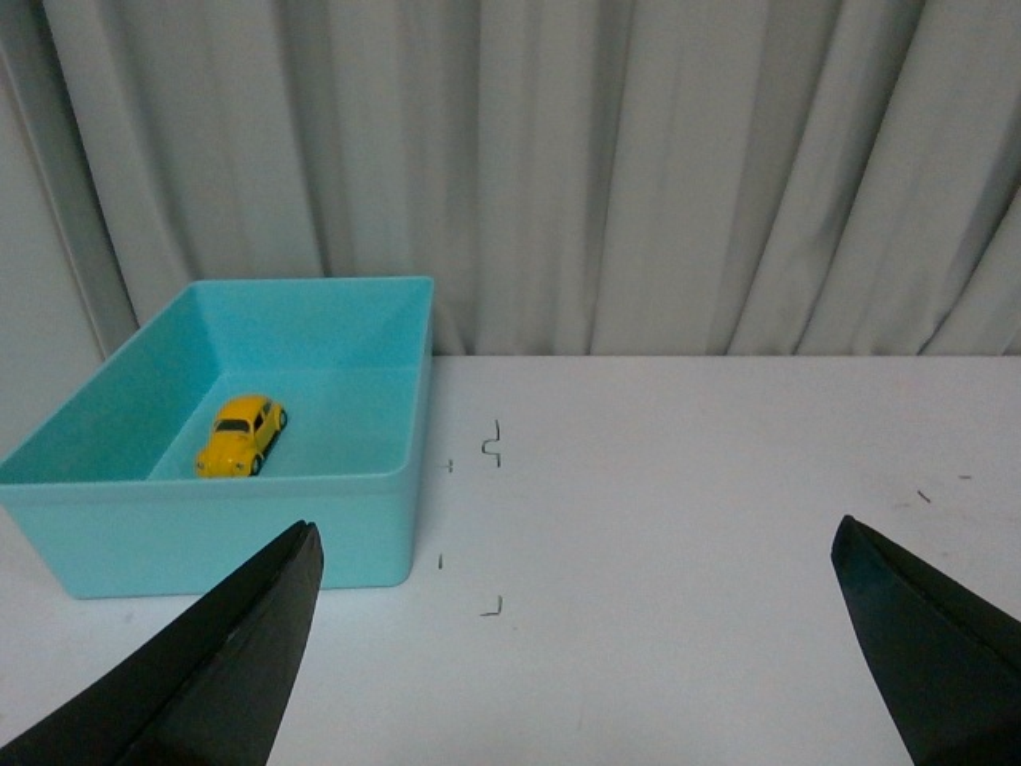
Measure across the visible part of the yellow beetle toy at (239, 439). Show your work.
Physical size ≈ 4.7 cm
Edges: (213, 426), (267, 453)
Size in the image = √((267 - 213)² + (453 - 426)²) = 60 px
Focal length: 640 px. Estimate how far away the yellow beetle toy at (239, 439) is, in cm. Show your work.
Depth = focal length · physical size / size in the image = 640 · 4.7 / 60 = 50.1 cm
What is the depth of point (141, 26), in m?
0.47
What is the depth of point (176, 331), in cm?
55.8
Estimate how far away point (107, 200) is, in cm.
53.4
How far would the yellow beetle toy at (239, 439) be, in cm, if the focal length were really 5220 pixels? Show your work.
Depth = focal length · physical size / size in the image = 5220 · 4.7 / 60 = 408.9 cm
